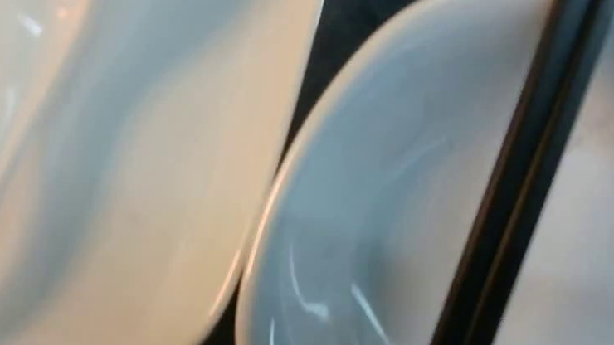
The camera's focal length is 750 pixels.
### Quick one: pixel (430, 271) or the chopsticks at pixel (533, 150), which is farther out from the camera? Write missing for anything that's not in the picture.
Pixel (430, 271).

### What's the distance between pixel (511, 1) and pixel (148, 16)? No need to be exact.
About 3 in.

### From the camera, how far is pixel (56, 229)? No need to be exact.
About 8 in.

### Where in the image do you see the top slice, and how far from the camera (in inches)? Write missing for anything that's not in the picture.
missing

